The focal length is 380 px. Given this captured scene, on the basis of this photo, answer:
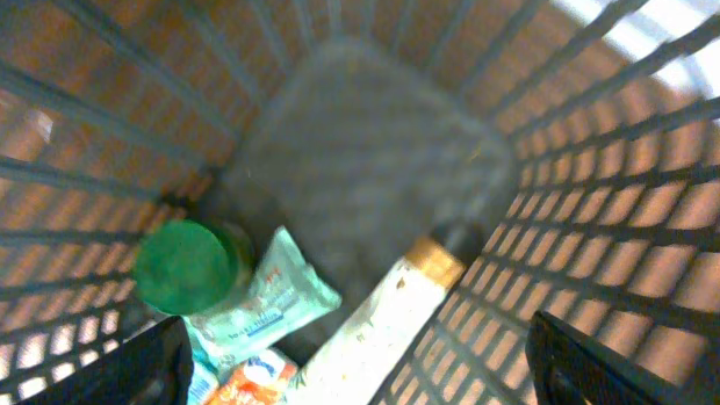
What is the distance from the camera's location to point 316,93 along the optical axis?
35.5 centimetres

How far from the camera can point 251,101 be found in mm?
308

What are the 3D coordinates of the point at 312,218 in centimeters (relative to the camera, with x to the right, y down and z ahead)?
(-4.3, 1.5, 34.7)

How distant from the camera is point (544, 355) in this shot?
8.6cm

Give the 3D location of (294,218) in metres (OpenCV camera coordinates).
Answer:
(-0.060, 0.015, 0.347)

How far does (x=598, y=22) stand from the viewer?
0.196 m

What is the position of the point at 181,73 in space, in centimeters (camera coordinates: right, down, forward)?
(-10.2, -7.4, 21.6)

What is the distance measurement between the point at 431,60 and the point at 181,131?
20.5 centimetres

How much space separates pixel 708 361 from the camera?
12.9 cm

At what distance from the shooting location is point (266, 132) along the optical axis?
1.148 ft

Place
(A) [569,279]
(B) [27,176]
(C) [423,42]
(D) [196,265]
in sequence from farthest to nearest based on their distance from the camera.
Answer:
(C) [423,42]
(D) [196,265]
(A) [569,279]
(B) [27,176]

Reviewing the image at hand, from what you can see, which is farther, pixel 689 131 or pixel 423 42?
pixel 423 42

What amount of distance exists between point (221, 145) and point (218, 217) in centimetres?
6.9

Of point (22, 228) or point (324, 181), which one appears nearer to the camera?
point (22, 228)

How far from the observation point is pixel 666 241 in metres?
0.170

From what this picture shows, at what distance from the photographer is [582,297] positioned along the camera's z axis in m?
0.195

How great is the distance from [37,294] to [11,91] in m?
0.138

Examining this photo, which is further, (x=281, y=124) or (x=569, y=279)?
(x=281, y=124)

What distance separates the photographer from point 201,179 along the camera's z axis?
30.8cm

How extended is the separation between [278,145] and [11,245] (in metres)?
0.206

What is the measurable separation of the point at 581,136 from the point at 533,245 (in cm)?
8.1

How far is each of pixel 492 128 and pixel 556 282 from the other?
17.0 centimetres

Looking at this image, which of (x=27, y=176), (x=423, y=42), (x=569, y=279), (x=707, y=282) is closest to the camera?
(x=707, y=282)
